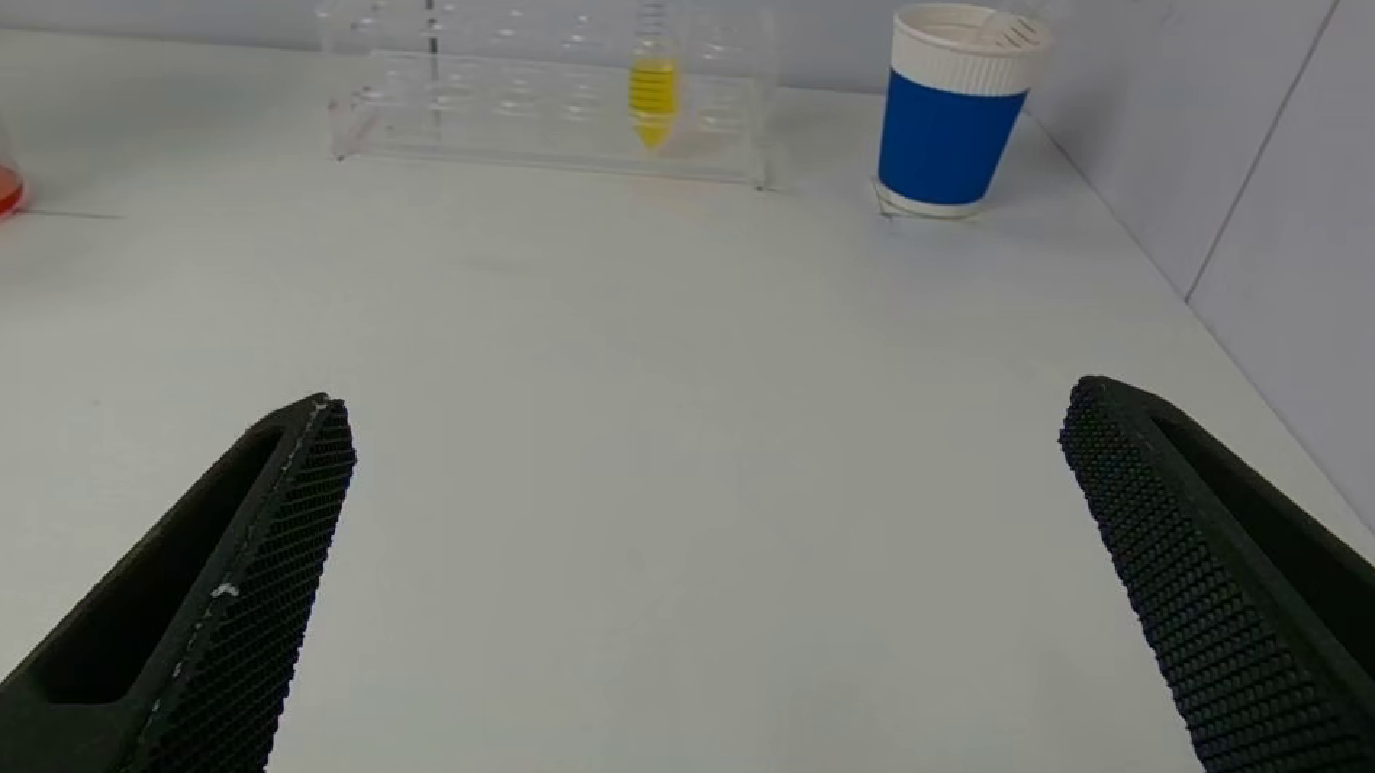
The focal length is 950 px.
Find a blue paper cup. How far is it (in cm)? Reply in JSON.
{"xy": [959, 84], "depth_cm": 45.0}
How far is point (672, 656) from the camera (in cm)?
26.4
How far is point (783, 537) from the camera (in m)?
0.304
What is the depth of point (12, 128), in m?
0.520
